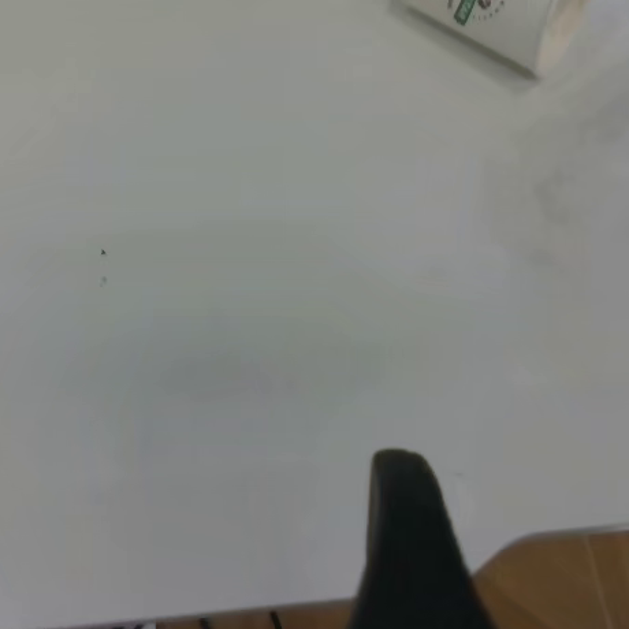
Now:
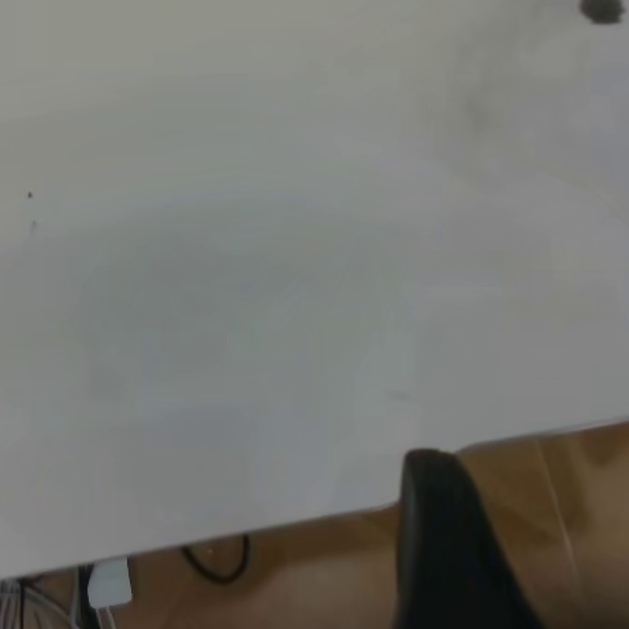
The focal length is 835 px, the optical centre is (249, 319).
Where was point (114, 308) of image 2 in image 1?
[172, 368]
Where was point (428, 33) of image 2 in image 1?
[500, 126]
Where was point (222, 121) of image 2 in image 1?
[292, 196]
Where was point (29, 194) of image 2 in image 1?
[100, 252]
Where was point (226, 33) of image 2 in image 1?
[302, 116]
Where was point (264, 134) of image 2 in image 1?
[333, 211]
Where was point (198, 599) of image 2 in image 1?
out of view
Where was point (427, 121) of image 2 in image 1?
[496, 208]
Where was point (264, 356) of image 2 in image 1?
[319, 427]
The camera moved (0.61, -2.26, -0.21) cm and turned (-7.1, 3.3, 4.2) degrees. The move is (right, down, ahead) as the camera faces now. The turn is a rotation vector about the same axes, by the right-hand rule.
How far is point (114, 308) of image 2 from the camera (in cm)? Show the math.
Match in image 1: (172, 368)
Lens distortion: small
Corrected for the turn = (172, 368) rotated by (7.1, -3.3, -4.2) degrees = (123, 272)
Disparity in y = 272 - 308 = -36 px
Pixels from centre = 272 - 319 = -47 px
Depth = (focal length * move down - pixels from centre * move ahead) / disparity = (835 * (-2.26) - (-47) * (-0.21)) / (-36) = (-1887.1 - 9.87) / (-36) = -1896.97 / (-36) = 52.7 cm
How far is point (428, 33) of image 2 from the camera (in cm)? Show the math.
Match in image 1: (500, 126)
Lens distortion: small
Corrected for the turn = (500, 126) rotated by (7.1, -3.3, -4.2) degrees = (438, 0)
Disparity in y = 0 - 33 = -33 px
Pixels from centre = 0 - 319 = -319 px
Depth = (focal length * move down - pixels from centre * move ahead) / disparity = (835 * (-2.26) - (-319) * (-0.21)) / (-33) = (-1887.1 - 66.99) / (-33) = -1954.09 / (-33) = 59.2 cm
